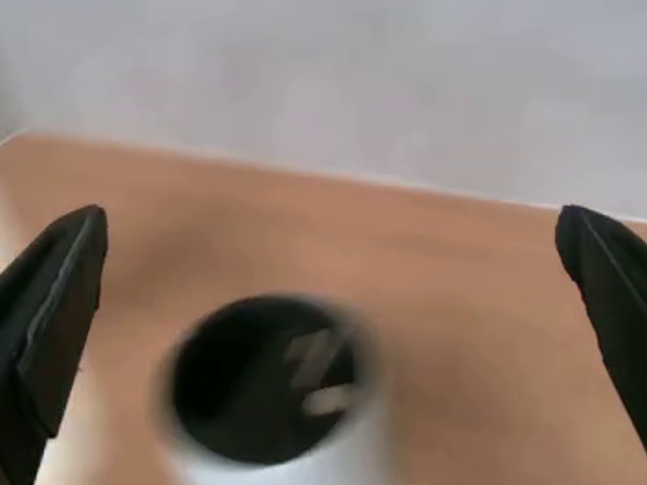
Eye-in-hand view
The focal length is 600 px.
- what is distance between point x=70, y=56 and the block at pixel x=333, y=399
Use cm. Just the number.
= 87.8
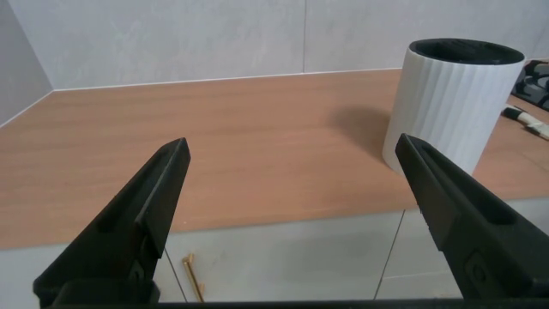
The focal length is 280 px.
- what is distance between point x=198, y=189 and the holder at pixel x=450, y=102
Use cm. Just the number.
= 39.4
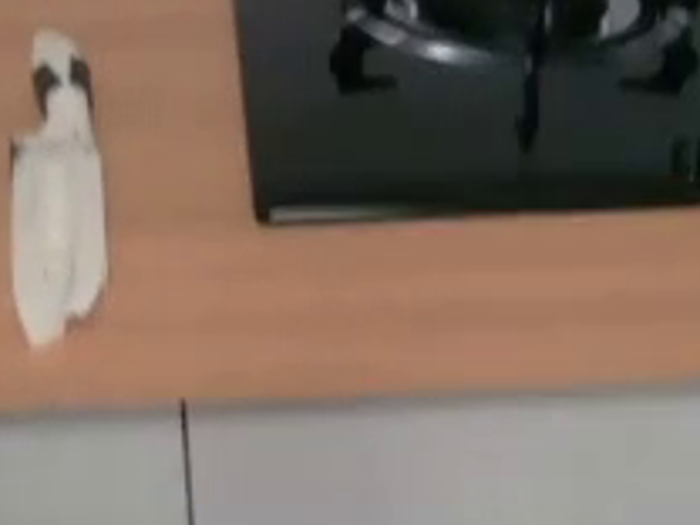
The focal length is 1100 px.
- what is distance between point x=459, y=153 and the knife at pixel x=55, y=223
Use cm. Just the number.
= 20.0
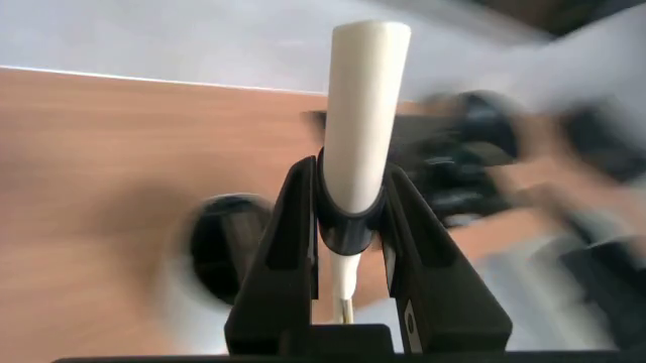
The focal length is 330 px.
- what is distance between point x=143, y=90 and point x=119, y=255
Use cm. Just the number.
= 35.4
